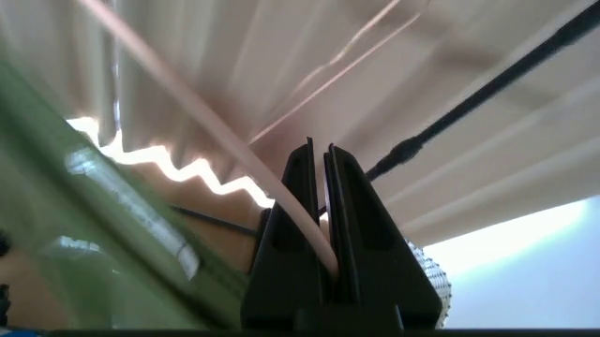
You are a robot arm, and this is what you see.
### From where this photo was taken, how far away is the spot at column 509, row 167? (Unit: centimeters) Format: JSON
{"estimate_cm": 90.7}

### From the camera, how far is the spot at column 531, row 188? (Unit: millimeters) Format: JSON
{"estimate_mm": 997}

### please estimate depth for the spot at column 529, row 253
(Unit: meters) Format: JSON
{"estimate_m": 1.003}

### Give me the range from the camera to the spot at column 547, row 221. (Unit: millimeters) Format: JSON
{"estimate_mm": 988}

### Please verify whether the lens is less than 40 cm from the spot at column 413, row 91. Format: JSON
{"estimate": false}

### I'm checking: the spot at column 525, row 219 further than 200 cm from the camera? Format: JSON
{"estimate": false}

